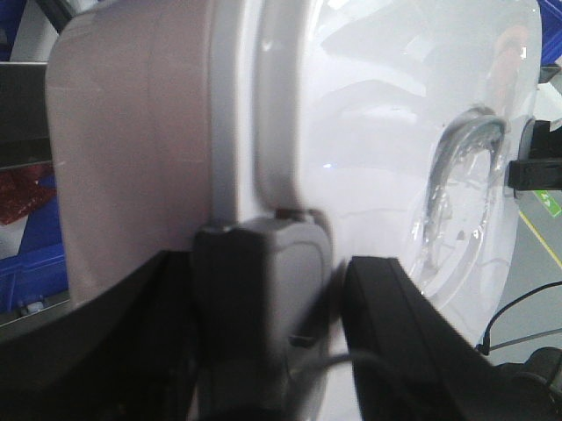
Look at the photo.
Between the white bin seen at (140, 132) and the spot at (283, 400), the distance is 7.0 centimeters.
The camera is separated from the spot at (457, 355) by 7.1 centimeters.
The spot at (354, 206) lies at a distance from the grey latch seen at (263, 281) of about 4.5 centimeters.
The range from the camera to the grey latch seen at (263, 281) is 8.4 centimeters.
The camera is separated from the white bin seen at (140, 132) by 10.2 centimeters.
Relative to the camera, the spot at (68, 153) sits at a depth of 11.9 centimeters.
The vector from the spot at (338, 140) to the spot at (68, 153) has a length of 7.3 centimeters.
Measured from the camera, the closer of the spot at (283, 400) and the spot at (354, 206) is the spot at (283, 400).
